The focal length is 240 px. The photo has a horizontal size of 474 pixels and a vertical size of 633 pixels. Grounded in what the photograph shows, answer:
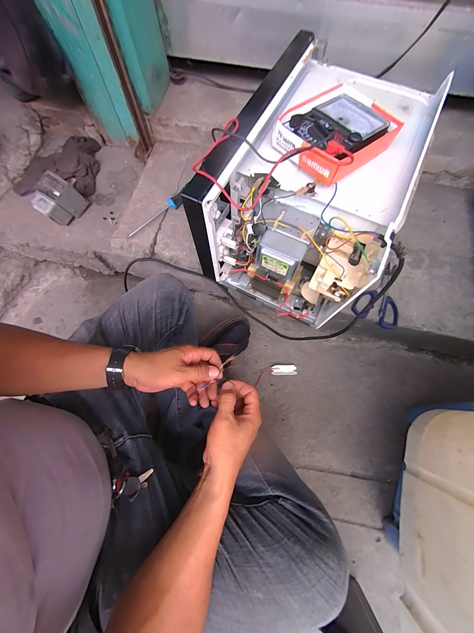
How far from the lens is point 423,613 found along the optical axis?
0.333m

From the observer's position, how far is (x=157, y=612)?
25.3 centimetres

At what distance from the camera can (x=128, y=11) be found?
517 millimetres

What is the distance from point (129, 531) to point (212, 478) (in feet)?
0.517

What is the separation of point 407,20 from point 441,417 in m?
0.837

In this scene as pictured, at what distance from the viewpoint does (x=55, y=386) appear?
0.340 metres

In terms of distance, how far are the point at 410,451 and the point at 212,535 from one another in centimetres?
37.1

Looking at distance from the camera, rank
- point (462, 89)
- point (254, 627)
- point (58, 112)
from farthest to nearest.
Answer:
point (58, 112) → point (462, 89) → point (254, 627)

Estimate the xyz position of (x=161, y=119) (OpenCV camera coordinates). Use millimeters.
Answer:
(-215, -558, 671)

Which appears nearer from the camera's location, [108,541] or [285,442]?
[108,541]

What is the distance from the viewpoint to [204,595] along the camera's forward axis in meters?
0.272

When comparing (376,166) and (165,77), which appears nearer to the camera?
(376,166)

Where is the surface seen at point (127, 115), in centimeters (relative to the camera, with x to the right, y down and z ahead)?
(-27.9, -51.2, 60.1)

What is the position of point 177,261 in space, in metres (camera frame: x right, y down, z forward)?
(-0.155, -0.143, 0.613)

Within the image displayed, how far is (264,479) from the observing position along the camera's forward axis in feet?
1.267

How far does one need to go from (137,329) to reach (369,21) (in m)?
0.861

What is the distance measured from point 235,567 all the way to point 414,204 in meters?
0.864

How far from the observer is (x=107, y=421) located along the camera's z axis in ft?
1.301

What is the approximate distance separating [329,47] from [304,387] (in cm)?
88.6

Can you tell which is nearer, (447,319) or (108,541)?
(108,541)

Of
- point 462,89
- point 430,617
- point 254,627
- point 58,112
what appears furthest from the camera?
point 58,112

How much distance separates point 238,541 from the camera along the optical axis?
1.061 feet

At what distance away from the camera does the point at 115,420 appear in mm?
393
